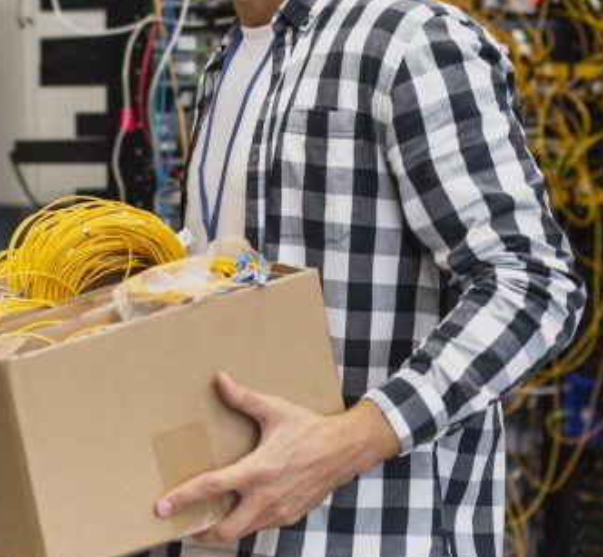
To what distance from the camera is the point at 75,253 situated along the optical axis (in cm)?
175

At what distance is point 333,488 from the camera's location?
1.60 m

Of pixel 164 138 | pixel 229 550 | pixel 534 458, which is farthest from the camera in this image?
pixel 534 458

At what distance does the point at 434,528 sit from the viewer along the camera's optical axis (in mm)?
1742

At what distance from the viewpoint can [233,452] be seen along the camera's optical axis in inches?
62.3

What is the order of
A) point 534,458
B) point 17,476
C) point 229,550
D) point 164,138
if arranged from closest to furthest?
point 17,476
point 229,550
point 164,138
point 534,458

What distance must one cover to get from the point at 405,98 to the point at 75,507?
49 cm

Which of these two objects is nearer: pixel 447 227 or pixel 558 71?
pixel 447 227

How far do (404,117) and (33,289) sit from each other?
423mm

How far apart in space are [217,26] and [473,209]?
1.53m

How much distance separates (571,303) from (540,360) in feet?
0.20

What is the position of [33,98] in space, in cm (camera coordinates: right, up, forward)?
(-63, 42, 404)

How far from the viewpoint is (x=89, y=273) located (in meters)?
1.77

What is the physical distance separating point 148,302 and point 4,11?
105 inches

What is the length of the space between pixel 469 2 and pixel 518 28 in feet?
0.37

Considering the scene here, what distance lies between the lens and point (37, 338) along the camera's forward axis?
1503 mm

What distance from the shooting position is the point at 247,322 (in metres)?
1.57

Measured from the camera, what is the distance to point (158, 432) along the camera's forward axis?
1541 mm

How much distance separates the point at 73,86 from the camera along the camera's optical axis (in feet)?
11.0

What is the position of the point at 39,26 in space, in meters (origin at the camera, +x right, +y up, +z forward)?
(-0.60, 0.58, 3.92)

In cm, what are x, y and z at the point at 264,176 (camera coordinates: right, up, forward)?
(-4, 10, 175)

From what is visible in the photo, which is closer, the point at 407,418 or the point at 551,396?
the point at 407,418

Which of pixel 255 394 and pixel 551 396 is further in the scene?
pixel 551 396
